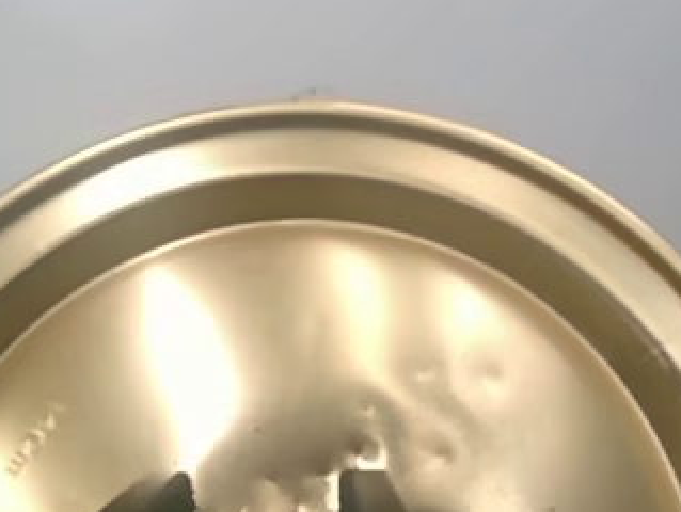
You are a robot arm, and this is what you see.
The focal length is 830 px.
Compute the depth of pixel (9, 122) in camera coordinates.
381mm.
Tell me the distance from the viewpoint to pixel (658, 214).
443mm.
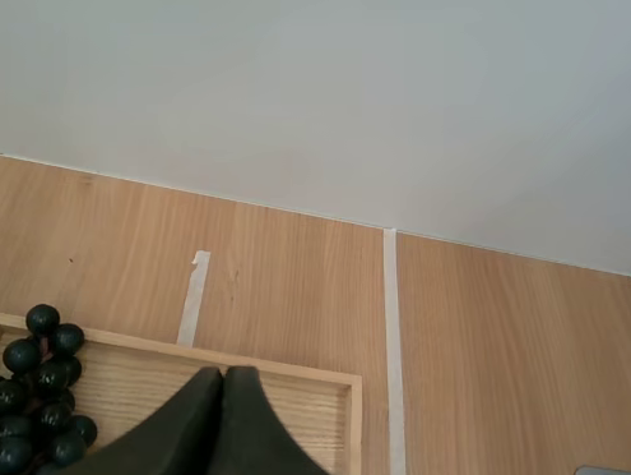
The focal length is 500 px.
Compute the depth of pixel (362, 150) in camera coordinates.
389mm.
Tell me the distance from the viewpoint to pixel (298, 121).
368mm.
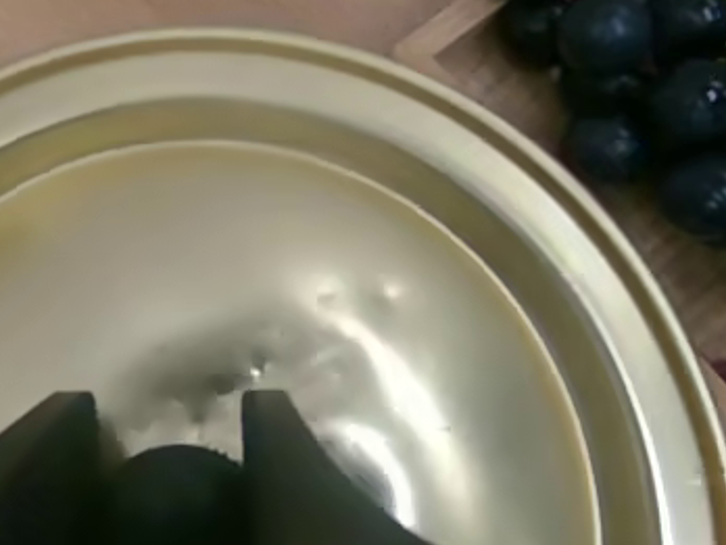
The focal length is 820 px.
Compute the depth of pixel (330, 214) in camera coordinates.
149mm.
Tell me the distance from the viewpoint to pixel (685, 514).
144mm.
